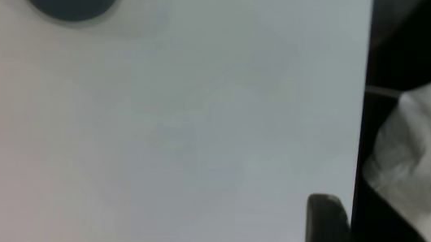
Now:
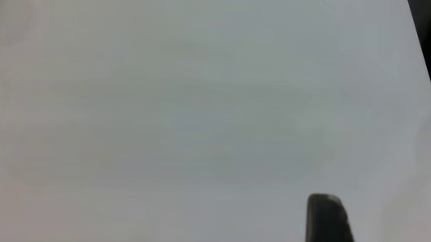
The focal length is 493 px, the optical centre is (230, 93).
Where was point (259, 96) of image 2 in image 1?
[178, 109]
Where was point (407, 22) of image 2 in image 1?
[357, 68]
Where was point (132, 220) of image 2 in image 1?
out of view
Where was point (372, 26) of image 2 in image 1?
[321, 62]
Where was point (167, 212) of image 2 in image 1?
[34, 220]
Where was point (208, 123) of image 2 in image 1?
[113, 127]
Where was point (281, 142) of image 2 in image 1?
[185, 169]
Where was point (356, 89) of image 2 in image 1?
[281, 130]
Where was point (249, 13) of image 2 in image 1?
[199, 5]
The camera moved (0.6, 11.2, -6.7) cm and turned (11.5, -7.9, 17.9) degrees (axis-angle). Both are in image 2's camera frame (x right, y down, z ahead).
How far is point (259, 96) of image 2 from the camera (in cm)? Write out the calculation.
Same point in image 1: (178, 109)
Lens distortion: small
Corrected for the turn = (178, 109) rotated by (-11.5, 7.9, -17.9) degrees = (268, 213)
Shift in y = 213 - 96 = 117 px
Pixels from centre = 213 - 93 = 120 px
Depth = (focal length · move down - pixels from centre · move ahead) / shift = (493 · 11.2 - 120 · (-6.7)) / 117 = (5521.6 - (-804)) / 117 = 6325.6 / 117 = 54.1 cm
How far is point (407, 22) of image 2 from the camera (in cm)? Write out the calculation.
Same point in image 1: (357, 68)
Lens distortion: small
Corrected for the turn = (357, 68) rotated by (-11.5, 7.9, -17.9) degrees = (433, 116)
Shift in y = 116 - 22 = 94 px
Pixels from centre = 116 - 93 = 23 px
Depth = (focal length · move down - pixels from centre · move ahead) / shift = (493 · 11.2 - 23 · (-6.7)) / 94 = (5521.6 - (-154.1)) / 94 = 5675.7 / 94 = 60.4 cm
